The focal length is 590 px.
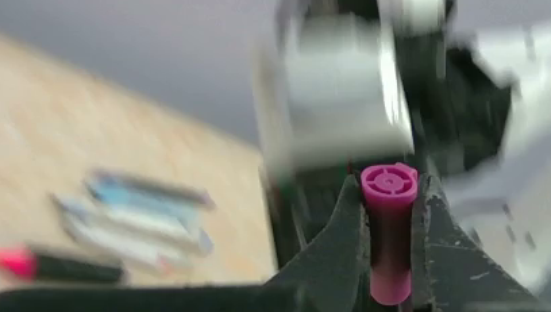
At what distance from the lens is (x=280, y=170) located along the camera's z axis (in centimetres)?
21.4

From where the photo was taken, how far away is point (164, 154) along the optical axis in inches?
26.41

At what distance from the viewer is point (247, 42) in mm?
769

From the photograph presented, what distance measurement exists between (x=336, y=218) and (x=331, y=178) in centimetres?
9.8

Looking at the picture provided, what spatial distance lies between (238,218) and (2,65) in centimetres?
28.8

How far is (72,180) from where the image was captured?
584 millimetres

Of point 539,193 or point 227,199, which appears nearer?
point 539,193

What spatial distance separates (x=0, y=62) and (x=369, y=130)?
0.557m

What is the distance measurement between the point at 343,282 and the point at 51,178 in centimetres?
52.9

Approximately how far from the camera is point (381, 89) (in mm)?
174

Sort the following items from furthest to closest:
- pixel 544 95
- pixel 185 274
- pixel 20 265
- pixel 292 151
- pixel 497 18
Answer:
pixel 497 18
pixel 185 274
pixel 20 265
pixel 544 95
pixel 292 151

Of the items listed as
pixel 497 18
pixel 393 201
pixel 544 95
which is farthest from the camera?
pixel 497 18

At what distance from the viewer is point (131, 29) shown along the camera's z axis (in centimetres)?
76.5

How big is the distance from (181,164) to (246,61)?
0.182 m

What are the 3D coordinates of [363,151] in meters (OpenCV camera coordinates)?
(0.032, -0.001, 0.212)

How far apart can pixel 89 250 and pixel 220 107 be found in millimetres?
334

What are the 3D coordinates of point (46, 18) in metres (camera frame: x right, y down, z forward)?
(-0.270, -0.168, 0.760)

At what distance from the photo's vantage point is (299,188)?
211 millimetres

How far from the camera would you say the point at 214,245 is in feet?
1.976

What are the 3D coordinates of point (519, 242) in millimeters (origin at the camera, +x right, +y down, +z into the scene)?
(217, 79, 498)

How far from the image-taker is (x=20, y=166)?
56.9cm

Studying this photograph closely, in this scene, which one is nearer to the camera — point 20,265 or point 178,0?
point 20,265

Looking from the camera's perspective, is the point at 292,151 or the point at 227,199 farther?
the point at 227,199
